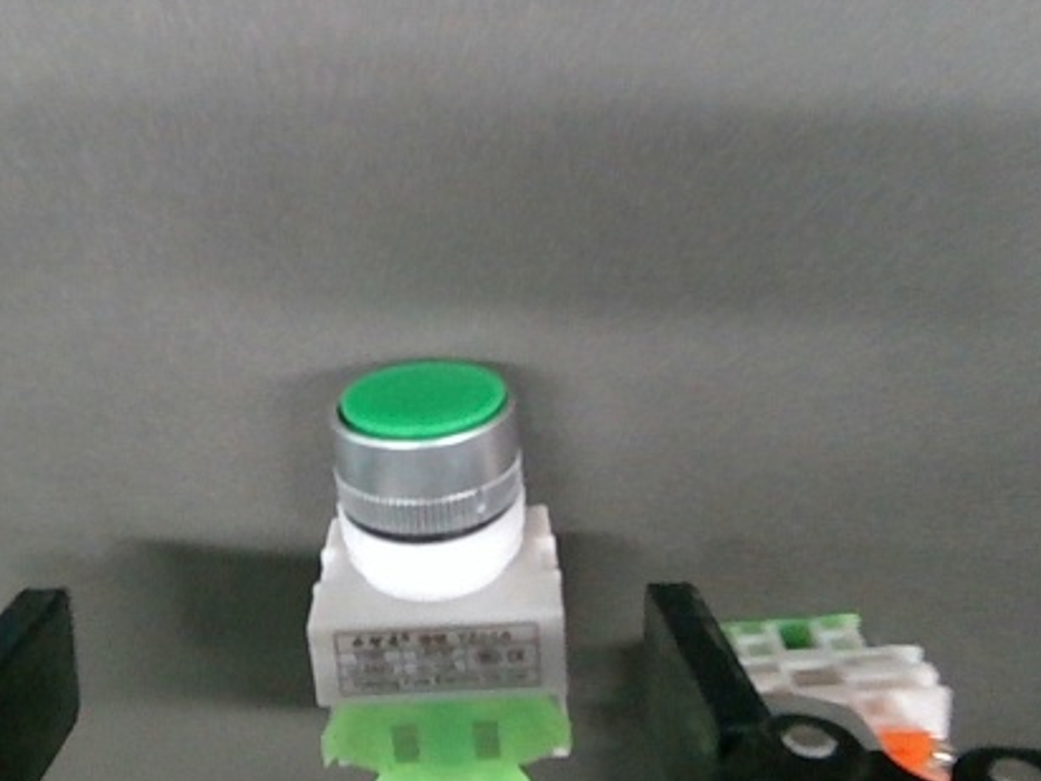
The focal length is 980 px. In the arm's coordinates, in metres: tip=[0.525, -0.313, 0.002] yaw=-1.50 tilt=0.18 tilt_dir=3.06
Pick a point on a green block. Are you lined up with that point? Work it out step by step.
Green block: pixel (435, 751)
Where the gripper would land: (363, 651)
Gap right in the picture ≈ 0.013 m
Gap up in the picture ≈ 0.000 m
Picture right, in the arm's axes = (cos(yaw), sin(yaw)) = (cos(-1.50), sin(-1.50)) = (0.071, -0.997)
Picture up, in the arm's axes = (-sin(yaw), cos(yaw)) = (0.997, 0.071)
Move = gap right × picture right + gap up × picture up = 0.013 × (0.071, -0.997) + 0.000 × (0.997, 0.071) = (0.001, -0.013) m
New position = tip + move = (0.525, -0.313) + (0.001, -0.013) = (0.526, -0.326) m
Length of the move = √(0.001² + (-0.013)²) = 0.013 m
Lined up (within 0.02 m)? 0.013 < 0.02, so yes
